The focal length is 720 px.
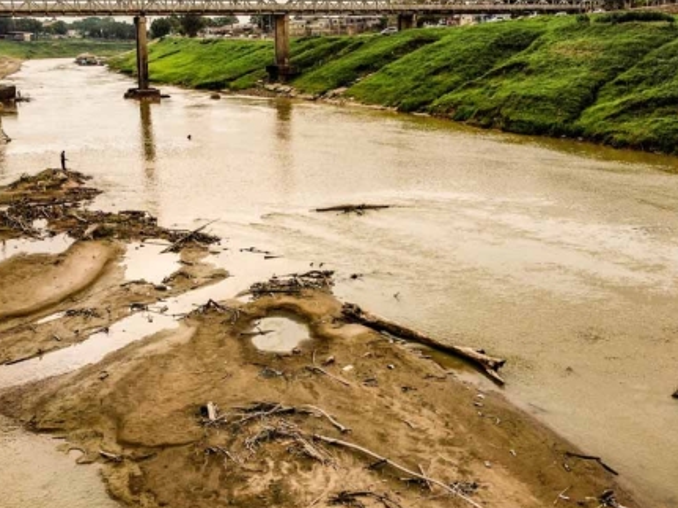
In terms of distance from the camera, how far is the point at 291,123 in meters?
48.2

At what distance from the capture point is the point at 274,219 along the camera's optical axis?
22660mm

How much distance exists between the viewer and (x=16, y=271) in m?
16.9

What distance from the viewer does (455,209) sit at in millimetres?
24202

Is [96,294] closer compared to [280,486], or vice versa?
[280,486]

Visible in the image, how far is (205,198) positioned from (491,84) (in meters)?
31.7

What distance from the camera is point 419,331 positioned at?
14.2 m

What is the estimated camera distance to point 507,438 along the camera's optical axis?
410 inches

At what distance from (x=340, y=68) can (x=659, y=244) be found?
52.9 metres

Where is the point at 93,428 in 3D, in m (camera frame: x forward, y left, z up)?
(10.50, 3.61, -2.57)

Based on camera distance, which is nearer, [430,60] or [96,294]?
[96,294]

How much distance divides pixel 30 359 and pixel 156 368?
2.51 metres

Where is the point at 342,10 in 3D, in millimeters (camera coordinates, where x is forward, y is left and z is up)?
(77687, -320, 26274)

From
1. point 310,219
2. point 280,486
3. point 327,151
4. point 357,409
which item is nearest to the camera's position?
point 280,486

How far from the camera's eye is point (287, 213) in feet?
77.0

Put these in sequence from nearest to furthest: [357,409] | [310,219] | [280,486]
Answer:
[280,486] → [357,409] → [310,219]

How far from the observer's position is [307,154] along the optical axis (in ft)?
115

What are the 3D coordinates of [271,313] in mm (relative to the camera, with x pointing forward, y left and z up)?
(14609, 1378, -1215)

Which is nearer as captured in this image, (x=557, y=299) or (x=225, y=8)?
(x=557, y=299)

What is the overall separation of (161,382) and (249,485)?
3284mm

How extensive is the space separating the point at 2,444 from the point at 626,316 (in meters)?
12.1

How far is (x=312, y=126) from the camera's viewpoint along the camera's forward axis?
46292mm

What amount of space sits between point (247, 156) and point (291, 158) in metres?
2.26
